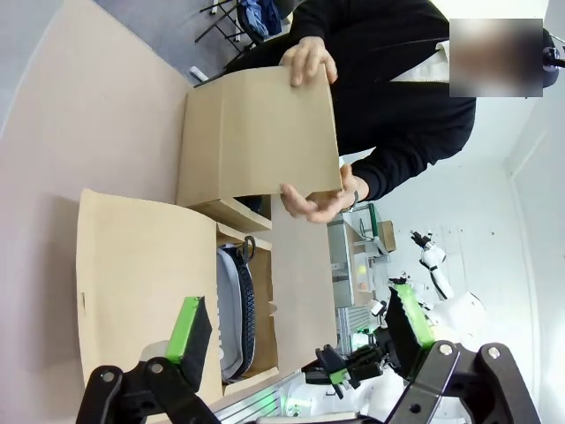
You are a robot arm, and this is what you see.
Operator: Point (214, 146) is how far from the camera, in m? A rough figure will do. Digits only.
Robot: 0.48
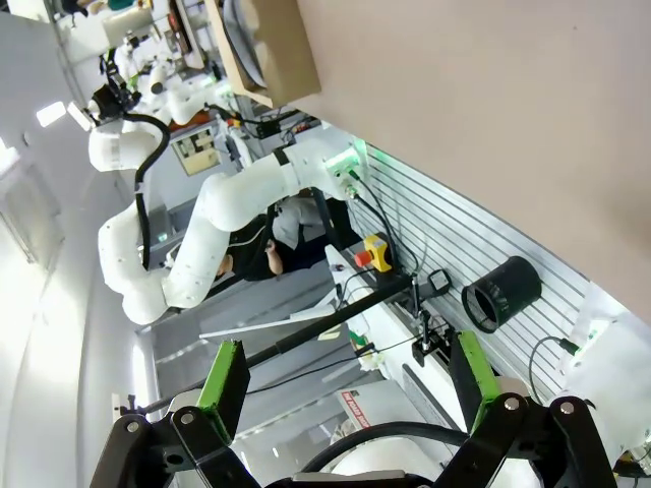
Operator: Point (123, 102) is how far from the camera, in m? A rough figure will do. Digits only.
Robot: 0.72
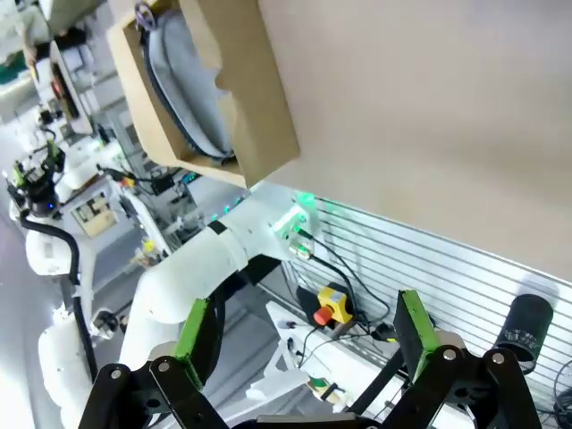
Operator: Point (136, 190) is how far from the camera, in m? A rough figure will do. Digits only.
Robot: 2.15
